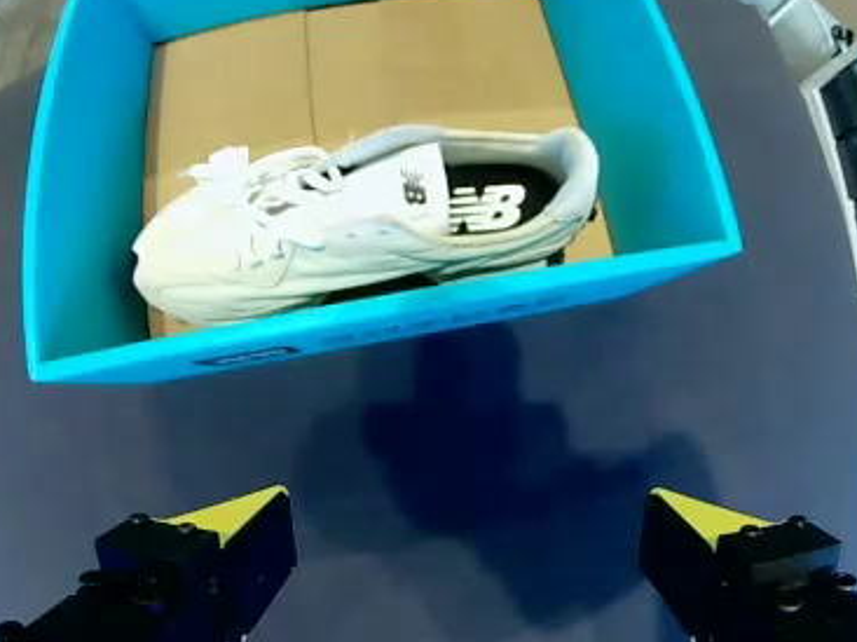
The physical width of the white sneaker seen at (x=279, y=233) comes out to 75 mm.
